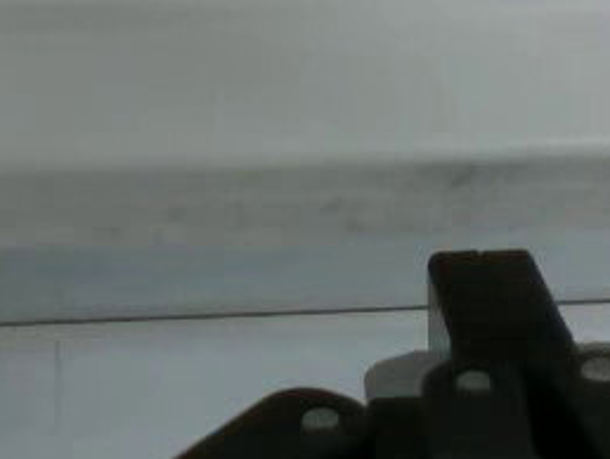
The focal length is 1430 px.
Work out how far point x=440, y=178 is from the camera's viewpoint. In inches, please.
6.5 in from the camera.
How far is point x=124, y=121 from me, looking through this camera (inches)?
It's 6.3 in away.
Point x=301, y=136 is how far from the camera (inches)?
6.3 in from the camera.
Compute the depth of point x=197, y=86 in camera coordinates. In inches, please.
Somewhere near 6.2 in.
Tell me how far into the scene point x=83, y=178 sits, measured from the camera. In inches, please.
Estimated at 6.3 in.
